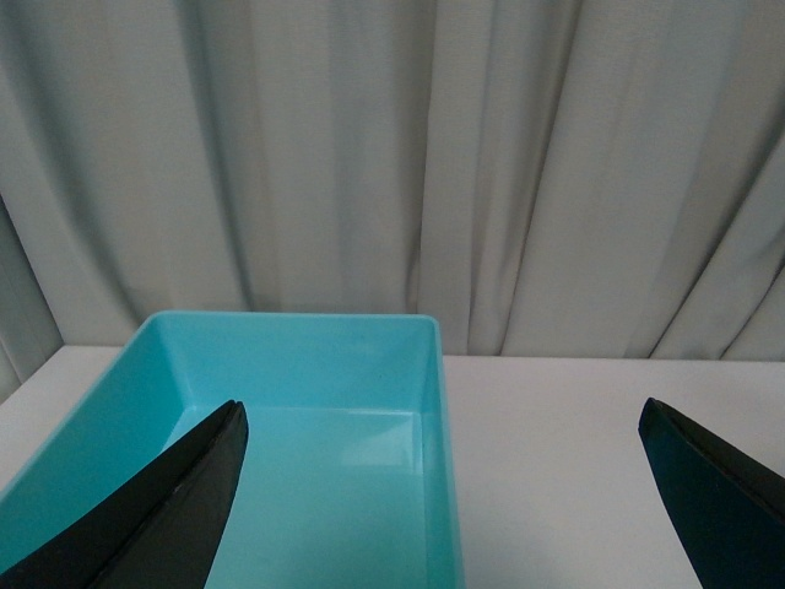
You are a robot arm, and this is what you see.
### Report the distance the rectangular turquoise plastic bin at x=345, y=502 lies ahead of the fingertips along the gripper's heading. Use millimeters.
Close to 171 millimeters.

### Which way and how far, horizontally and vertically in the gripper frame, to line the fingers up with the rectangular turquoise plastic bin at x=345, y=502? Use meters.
It's 0.045 meters to the left and 0.252 meters down in the gripper's frame.

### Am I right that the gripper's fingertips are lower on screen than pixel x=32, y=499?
No.

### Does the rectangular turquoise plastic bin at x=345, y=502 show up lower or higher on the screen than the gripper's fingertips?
The rectangular turquoise plastic bin at x=345, y=502 is lower in the picture.

